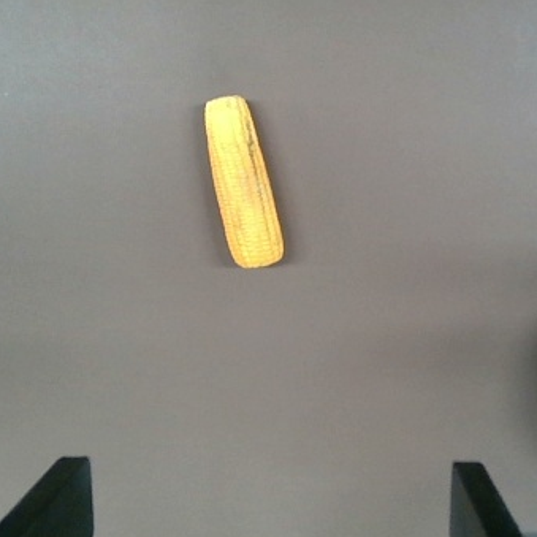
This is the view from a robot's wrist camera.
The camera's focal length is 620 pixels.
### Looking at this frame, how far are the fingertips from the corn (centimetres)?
39

